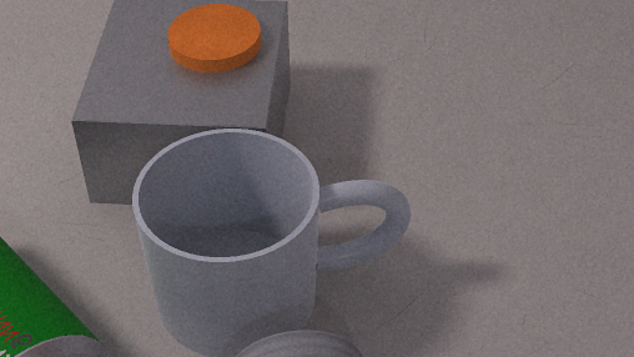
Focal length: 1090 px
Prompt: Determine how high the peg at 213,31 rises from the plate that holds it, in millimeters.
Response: 7 mm

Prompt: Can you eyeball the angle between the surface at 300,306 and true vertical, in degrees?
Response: 3 deg

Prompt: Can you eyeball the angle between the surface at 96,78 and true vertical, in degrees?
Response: 90 deg

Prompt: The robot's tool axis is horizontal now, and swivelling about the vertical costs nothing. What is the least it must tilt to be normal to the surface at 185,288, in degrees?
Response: 2 deg

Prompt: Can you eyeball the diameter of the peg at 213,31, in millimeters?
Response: 42 mm

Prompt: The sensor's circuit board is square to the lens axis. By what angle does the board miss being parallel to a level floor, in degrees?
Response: 45 deg

